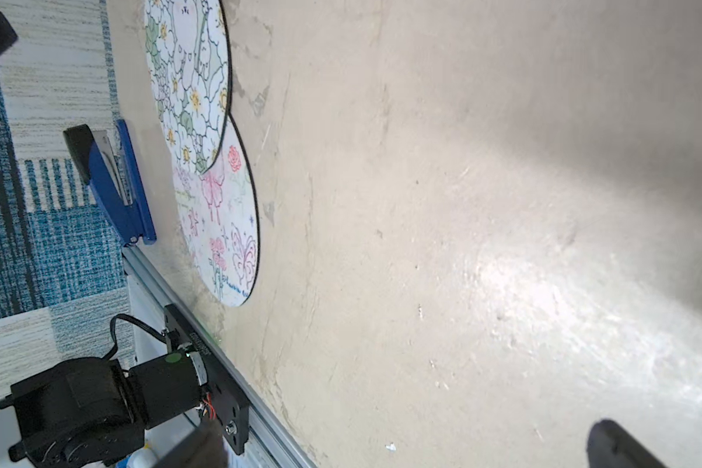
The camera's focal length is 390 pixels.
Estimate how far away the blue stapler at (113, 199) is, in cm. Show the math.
Actual size ≈ 13.4 cm
Edge pixels: (96, 134), (126, 245)
Size in pixels = √((126 - 96)² + (245 - 134)²) = 115 px
Distance from the camera = focal length × actual size / size in pixels = 390 × 13.4 / 115 = 45.4 cm
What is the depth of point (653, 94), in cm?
11.6
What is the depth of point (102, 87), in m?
0.559
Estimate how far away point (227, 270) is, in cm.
35.2
